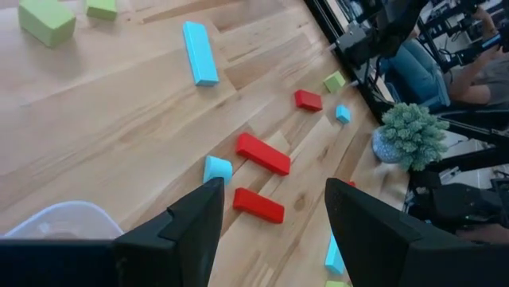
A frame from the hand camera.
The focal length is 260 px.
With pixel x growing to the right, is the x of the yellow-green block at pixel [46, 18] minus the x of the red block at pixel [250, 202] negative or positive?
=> negative
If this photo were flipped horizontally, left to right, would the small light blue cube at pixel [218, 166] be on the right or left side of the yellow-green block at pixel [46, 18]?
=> left
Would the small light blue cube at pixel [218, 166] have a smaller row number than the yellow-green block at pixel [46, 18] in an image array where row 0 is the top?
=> no
